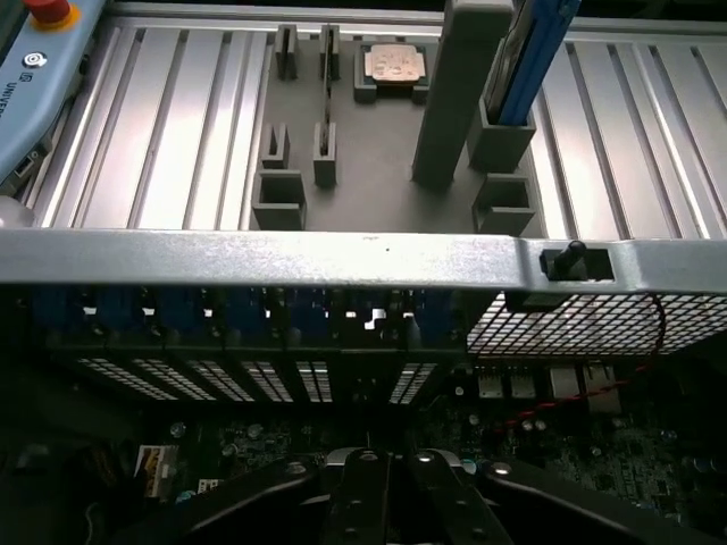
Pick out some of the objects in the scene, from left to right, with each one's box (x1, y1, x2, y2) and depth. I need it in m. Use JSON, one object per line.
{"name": "green circuit board", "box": [154, 395, 727, 535], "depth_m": 0.239}
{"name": "copper square chip", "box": [365, 43, 425, 83], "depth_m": 0.367}

